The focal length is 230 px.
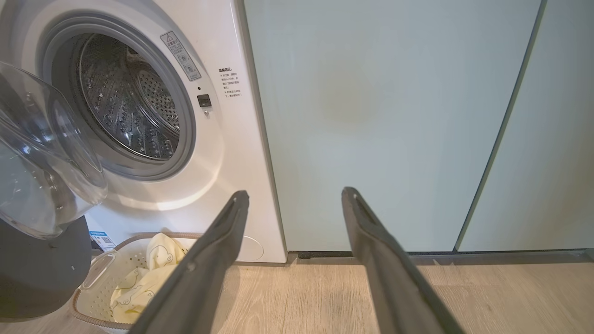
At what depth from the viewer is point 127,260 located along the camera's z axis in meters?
0.58

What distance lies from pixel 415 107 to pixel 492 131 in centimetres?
14.9

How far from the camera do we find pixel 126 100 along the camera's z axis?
623 mm

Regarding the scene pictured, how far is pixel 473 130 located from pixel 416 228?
0.24 m

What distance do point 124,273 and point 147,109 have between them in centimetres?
45.1

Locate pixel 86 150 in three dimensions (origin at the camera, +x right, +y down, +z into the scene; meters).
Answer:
(-0.349, -0.027, 0.371)

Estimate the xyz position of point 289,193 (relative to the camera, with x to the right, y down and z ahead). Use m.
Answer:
(-0.009, 0.057, 0.482)

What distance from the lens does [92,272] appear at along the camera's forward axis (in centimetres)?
50.8

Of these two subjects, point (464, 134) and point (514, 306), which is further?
point (514, 306)

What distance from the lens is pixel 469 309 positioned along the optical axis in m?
0.51

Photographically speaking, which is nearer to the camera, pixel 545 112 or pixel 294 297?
pixel 545 112

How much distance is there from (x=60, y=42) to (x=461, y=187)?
0.80 m

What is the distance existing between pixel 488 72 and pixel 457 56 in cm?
5.8

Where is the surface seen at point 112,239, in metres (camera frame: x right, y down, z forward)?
(-0.531, 0.212, 0.651)

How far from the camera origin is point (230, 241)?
0.257 feet

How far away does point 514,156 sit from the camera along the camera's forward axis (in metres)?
0.40

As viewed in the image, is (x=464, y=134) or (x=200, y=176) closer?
(x=464, y=134)

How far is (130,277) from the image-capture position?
56.6 centimetres

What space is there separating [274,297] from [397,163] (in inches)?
17.24

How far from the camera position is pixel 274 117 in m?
0.39

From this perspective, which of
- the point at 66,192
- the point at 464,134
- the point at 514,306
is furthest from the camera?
the point at 514,306

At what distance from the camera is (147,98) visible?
65.1 cm

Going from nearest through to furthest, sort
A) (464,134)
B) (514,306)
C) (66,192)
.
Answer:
(66,192), (464,134), (514,306)
